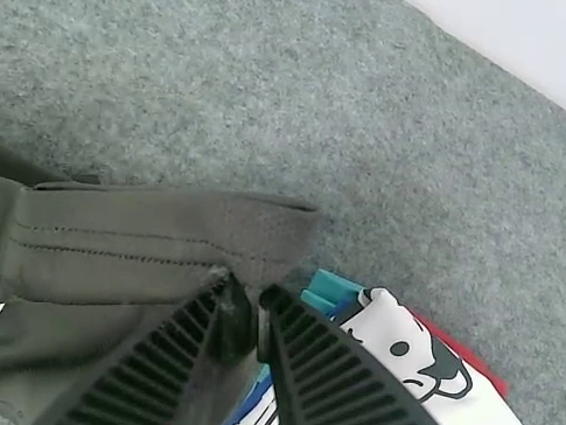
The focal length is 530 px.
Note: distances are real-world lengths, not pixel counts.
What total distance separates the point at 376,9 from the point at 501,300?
0.252 meters

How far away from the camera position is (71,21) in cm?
34.2

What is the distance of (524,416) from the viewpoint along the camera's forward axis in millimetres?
404

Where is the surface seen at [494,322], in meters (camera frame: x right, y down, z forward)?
(0.161, 0.084, 0.411)

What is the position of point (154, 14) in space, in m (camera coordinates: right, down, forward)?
(-0.089, -0.137, 0.363)

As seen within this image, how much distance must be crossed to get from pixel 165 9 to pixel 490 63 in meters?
0.282

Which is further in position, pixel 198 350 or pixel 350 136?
pixel 350 136

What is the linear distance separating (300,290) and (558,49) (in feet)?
0.980

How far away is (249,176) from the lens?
364 mm

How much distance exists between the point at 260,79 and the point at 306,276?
0.145 m

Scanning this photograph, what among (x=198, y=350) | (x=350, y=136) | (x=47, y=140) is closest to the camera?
(x=198, y=350)

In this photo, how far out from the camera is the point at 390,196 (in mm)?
401

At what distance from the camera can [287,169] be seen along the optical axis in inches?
14.79

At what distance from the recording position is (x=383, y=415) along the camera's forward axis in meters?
0.089

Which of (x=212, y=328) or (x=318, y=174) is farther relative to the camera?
(x=318, y=174)

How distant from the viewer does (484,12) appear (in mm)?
434

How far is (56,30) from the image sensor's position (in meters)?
0.337

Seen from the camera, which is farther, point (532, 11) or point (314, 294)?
point (532, 11)

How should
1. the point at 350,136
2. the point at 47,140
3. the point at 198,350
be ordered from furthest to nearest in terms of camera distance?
the point at 350,136, the point at 47,140, the point at 198,350

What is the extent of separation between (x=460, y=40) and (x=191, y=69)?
0.803 ft

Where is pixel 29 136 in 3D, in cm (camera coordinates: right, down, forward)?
(-15.4, -4.7, 31.9)

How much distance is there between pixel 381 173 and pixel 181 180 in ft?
0.500

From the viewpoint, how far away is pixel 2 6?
32.8 centimetres
